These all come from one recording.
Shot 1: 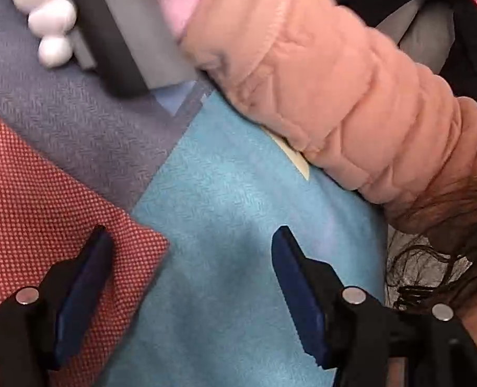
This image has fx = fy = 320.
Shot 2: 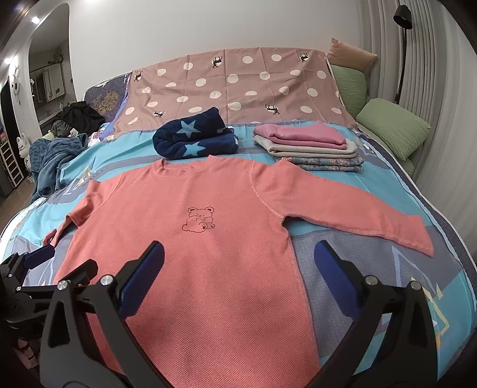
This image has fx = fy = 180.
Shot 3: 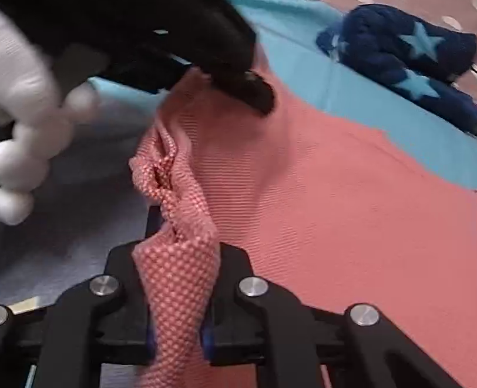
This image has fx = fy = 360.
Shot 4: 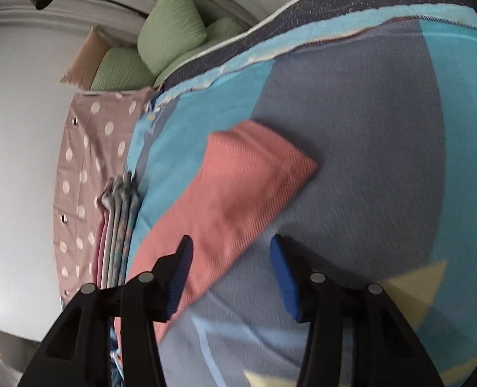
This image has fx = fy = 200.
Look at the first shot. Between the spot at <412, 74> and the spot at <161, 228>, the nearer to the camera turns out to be the spot at <161, 228>.
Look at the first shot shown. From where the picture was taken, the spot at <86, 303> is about 3.2 in away.
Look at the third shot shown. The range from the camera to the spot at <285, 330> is 2.8 in.
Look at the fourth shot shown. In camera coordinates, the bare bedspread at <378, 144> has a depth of 3.3 in.
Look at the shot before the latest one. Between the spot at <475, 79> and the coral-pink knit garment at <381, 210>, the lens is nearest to the coral-pink knit garment at <381, 210>.
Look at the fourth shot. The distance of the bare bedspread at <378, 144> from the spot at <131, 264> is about 12.6 in.
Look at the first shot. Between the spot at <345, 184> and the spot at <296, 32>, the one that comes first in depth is the spot at <296, 32>.
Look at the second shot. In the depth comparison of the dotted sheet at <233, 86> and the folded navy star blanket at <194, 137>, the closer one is the folded navy star blanket.
